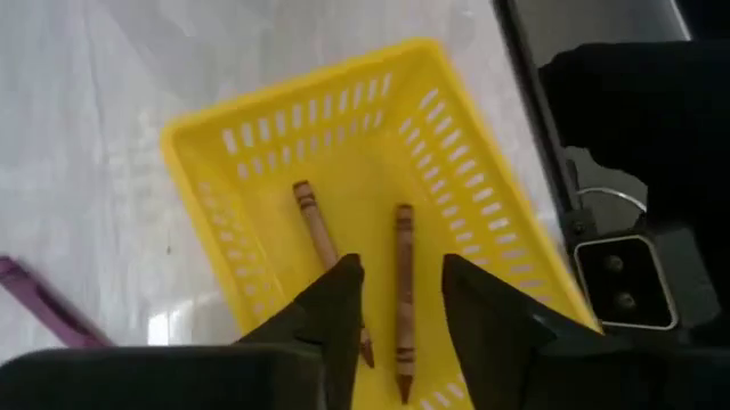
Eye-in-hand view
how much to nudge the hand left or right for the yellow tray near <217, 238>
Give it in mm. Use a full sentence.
The left-right offset of the yellow tray near <217, 238> with respect to the end effector is 60 millimetres left.
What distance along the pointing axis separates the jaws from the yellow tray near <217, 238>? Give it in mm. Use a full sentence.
The forward offset of the yellow tray near <217, 238> from the gripper's fingertips along the gripper's pointing direction is 15 millimetres.
